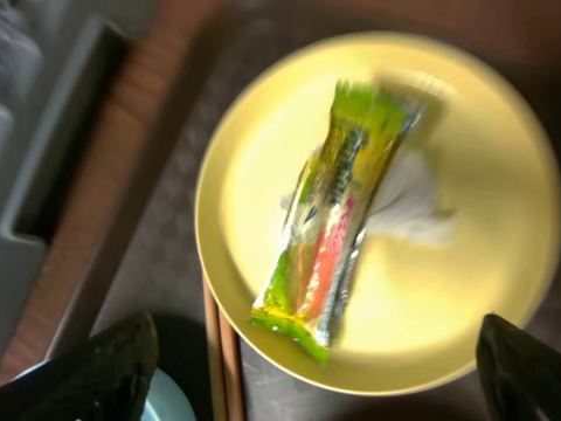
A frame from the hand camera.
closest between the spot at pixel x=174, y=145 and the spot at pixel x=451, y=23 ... spot at pixel x=451, y=23
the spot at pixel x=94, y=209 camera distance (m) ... 0.26
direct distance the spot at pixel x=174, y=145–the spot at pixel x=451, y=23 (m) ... 0.19
